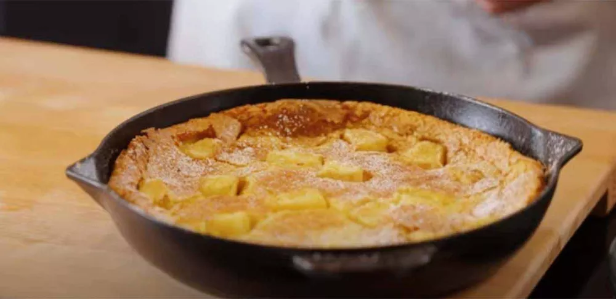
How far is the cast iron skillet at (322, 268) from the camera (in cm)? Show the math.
Edge pixels: (65, 175), (558, 175)
Actual size ≈ 27.6 cm
Size in pixels = 558 − 65 = 493 px
Focal length ≈ 1270 px
Distance from the camera = focal length × actual size / size in pixels = 1270 × 27.6 / 493 = 71.1 cm
